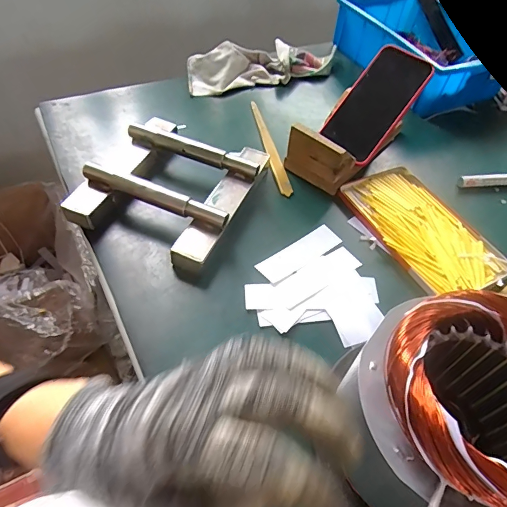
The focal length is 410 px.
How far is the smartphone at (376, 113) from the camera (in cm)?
55.5
